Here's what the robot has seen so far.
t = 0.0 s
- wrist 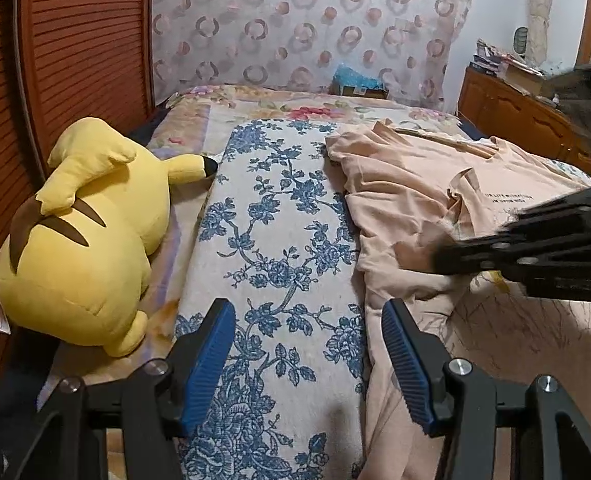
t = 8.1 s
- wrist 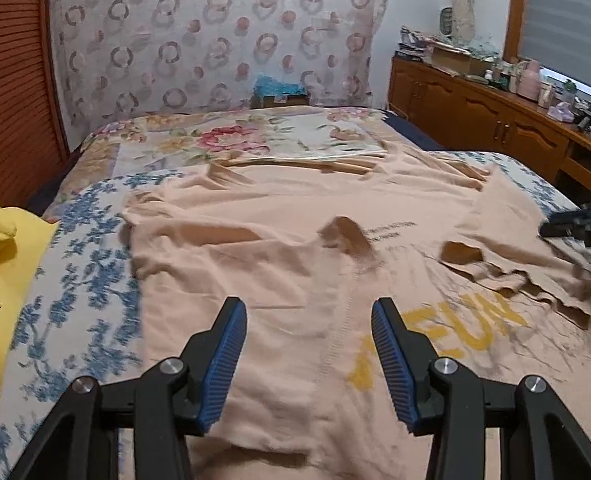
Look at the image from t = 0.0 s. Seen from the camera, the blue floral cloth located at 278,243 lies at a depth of 0.217 meters.
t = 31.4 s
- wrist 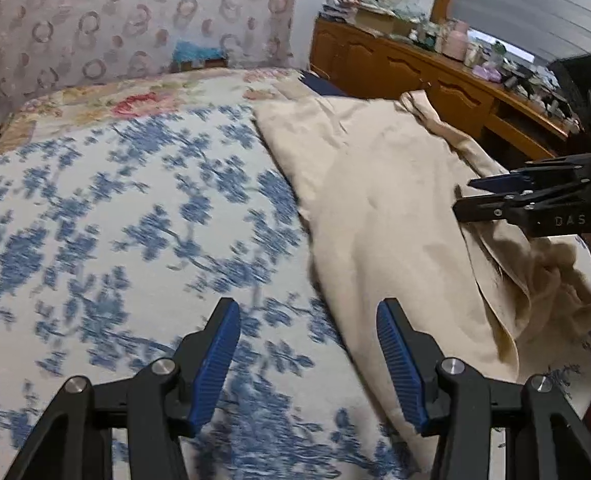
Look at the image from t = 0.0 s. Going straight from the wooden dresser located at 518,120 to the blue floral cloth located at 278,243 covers 1.988 meters.
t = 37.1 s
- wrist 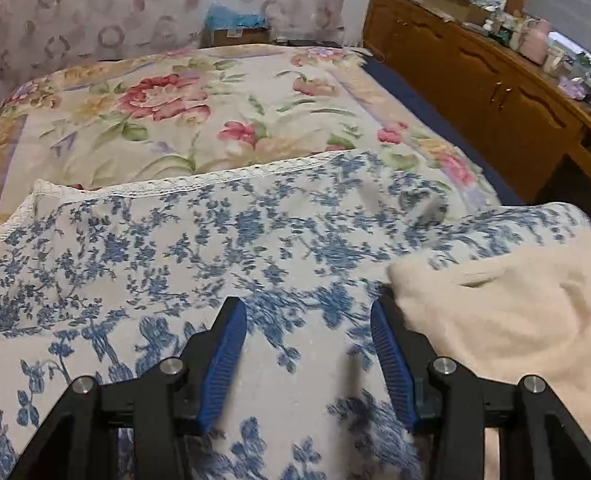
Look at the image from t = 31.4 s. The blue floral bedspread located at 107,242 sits 0.194 meters from the camera.
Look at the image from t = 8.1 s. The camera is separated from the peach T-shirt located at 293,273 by 0.228 meters.
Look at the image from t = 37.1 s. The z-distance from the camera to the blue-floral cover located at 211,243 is 0.478 meters.
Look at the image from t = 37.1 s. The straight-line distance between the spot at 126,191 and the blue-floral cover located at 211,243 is 0.197 meters.
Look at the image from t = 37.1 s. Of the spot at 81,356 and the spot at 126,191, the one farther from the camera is the spot at 126,191.
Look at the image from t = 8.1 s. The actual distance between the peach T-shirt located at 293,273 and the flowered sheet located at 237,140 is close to 1.002 meters.
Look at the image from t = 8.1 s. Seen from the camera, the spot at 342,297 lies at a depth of 0.210 meters.
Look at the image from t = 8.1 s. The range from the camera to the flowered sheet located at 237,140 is 1.124 meters.
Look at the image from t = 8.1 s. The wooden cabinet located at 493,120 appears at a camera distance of 1.313 meters.
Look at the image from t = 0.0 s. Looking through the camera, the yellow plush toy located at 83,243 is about 0.332 meters away.
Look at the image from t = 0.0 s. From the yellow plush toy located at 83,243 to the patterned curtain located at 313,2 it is 1.988 meters.
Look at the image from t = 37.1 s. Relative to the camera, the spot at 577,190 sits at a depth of 0.956 meters.
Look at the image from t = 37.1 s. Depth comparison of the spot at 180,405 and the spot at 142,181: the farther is the spot at 142,181.
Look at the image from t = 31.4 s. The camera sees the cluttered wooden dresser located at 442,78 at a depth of 1.265 meters.
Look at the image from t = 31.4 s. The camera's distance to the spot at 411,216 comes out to 0.215 meters.
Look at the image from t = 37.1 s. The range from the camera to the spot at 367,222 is 0.476 meters.
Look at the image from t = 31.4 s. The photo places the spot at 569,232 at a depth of 0.140 meters.
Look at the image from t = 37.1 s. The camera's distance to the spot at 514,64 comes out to 0.921 meters.
